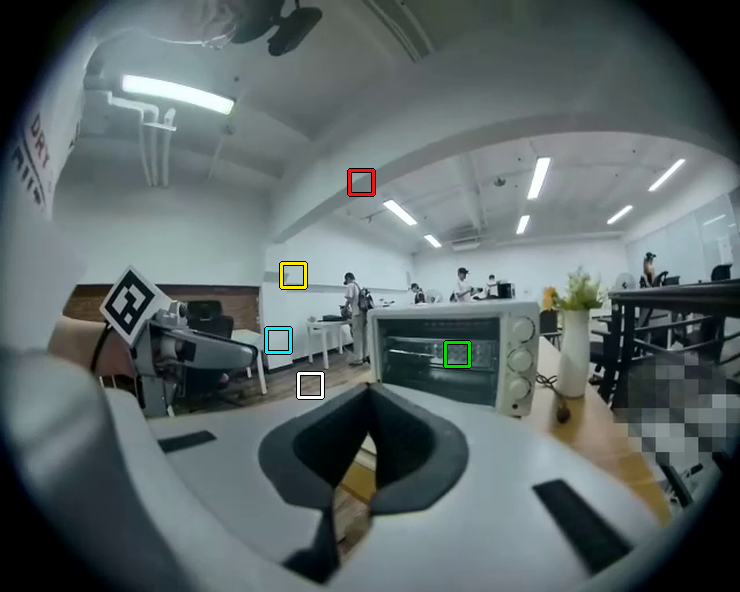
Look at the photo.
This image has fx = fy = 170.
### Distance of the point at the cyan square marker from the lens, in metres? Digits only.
2.65

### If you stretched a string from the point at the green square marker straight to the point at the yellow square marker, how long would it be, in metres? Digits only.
3.07

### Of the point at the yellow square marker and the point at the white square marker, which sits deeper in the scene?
point at the yellow square marker

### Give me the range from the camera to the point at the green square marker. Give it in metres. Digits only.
0.39

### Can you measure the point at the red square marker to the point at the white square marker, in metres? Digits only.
2.43

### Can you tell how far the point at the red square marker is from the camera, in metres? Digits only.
1.40

